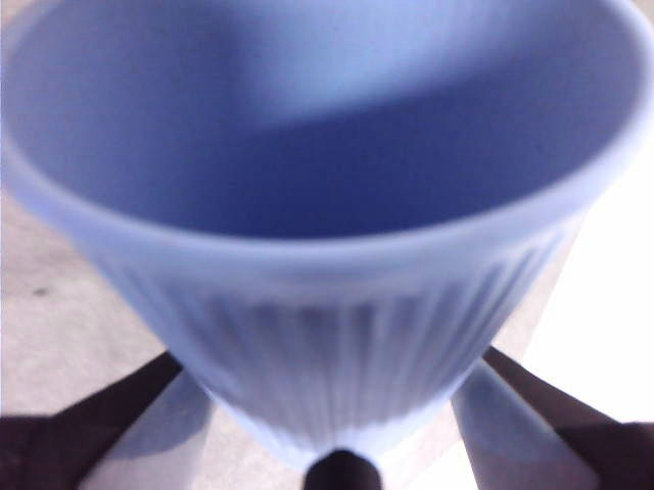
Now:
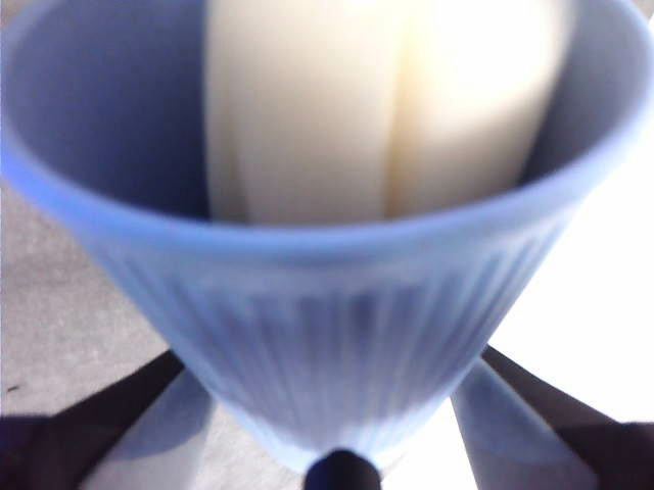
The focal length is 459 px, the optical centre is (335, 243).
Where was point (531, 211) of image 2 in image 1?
moved
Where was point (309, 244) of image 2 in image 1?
moved
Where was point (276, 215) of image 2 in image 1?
out of view
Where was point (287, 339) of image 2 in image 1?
moved
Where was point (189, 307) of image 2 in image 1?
moved
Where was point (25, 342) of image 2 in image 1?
[36, 241]
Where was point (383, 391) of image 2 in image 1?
moved
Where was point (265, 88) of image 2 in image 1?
out of view
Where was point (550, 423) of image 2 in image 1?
on the gripper
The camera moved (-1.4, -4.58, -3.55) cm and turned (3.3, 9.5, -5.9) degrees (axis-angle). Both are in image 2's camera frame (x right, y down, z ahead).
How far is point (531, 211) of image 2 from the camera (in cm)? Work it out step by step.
Same point in image 1: it moved, so can't triangulate
Depth by eye ≈ 5.5 cm
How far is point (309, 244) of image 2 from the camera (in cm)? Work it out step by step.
Same point in image 1: it moved, so can't triangulate
Depth by eye ≈ 5.0 cm
